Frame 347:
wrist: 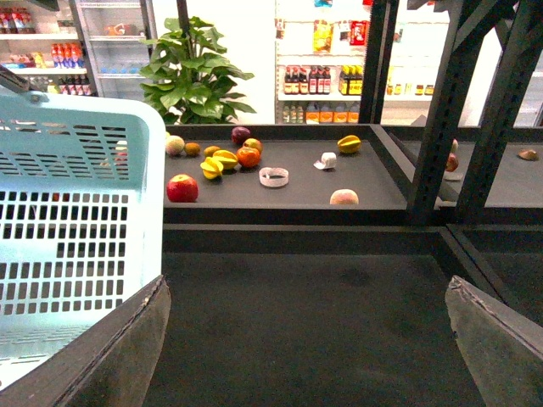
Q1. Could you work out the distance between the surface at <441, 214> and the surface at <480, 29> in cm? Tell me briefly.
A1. Close to 43.7 centimetres.

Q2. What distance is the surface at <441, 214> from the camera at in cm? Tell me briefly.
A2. Estimated at 85.4 centimetres.

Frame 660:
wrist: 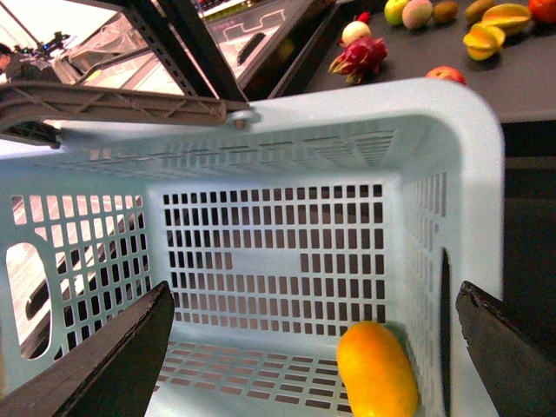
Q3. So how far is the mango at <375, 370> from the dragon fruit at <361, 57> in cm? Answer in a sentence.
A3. That's roughly 85.4 centimetres.

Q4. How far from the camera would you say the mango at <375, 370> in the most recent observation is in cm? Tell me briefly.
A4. Roughly 29.5 centimetres from the viewpoint.

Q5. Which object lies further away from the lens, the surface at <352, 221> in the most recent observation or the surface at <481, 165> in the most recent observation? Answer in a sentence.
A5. The surface at <352, 221> in the most recent observation is further away.

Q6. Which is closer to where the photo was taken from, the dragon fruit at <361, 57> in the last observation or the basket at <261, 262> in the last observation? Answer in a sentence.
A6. The basket is closer to the camera.

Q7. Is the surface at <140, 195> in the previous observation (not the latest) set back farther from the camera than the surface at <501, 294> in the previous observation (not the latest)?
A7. Nope

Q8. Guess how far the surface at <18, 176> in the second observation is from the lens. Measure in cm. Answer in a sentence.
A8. It's about 29.3 centimetres away.

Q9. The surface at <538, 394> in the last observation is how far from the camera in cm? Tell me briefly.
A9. Approximately 7.1 centimetres.

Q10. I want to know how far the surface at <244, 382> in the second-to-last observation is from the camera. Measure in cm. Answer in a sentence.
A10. I'd say 54.0 centimetres.

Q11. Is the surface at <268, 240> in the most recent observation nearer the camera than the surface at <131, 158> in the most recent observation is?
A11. Nope

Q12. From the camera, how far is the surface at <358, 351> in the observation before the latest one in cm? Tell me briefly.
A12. Roughly 58.7 centimetres.

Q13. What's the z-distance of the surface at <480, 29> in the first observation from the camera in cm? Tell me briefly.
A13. Approximately 56.7 centimetres.

